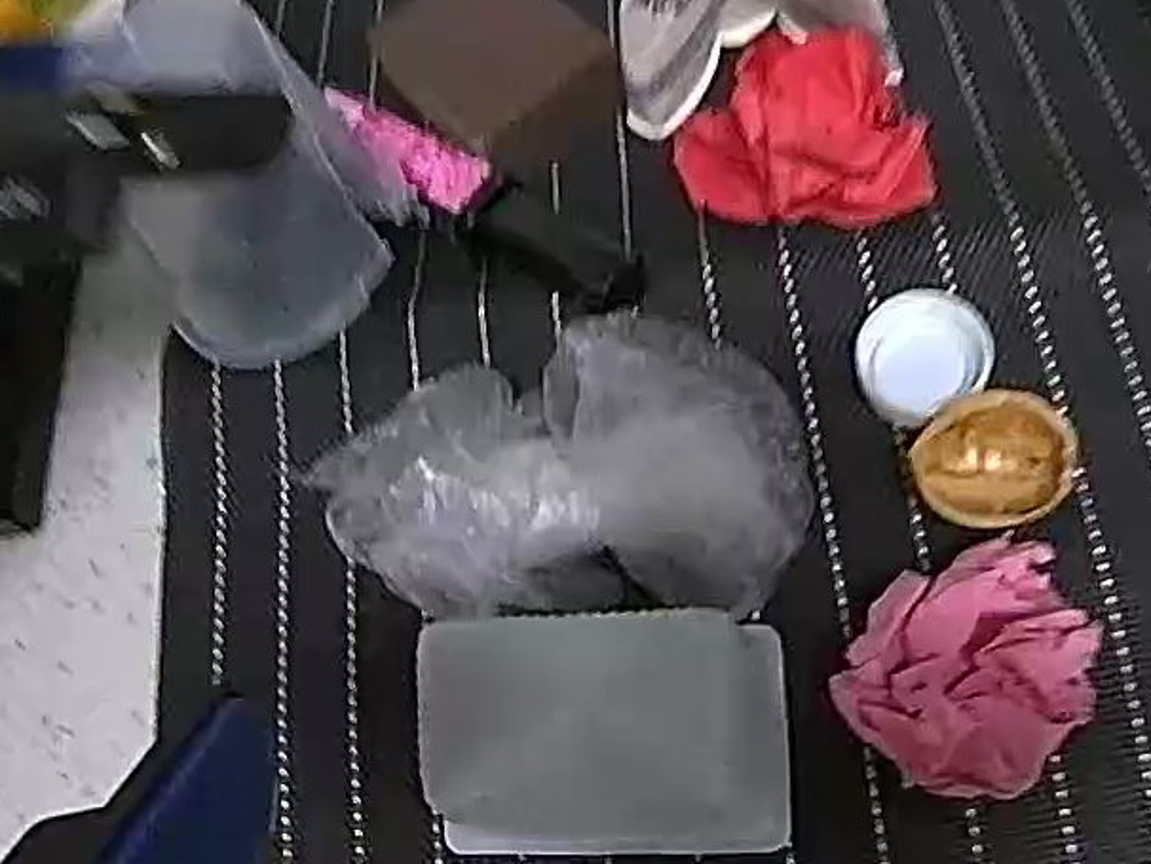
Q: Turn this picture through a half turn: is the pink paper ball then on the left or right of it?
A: left
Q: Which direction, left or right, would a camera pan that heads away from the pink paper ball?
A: left
